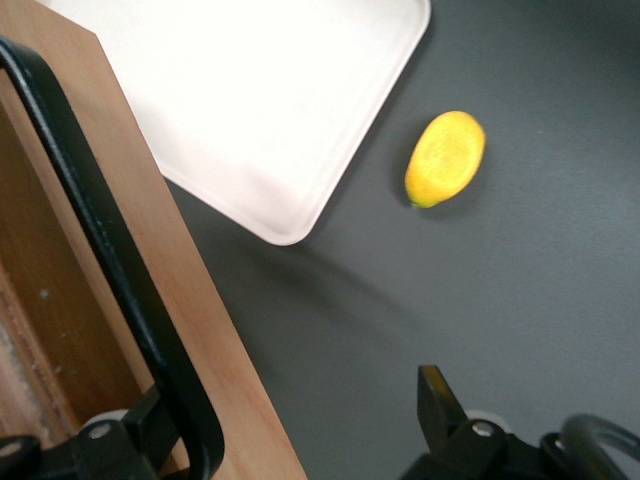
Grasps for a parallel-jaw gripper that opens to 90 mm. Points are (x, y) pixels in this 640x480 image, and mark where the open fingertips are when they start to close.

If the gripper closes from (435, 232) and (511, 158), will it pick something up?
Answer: No

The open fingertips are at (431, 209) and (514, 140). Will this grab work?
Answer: No

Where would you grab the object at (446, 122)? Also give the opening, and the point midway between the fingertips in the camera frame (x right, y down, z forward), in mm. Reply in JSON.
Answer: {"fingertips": [[403, 146], [481, 180]], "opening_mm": 74, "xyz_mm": [104, -69, 342]}

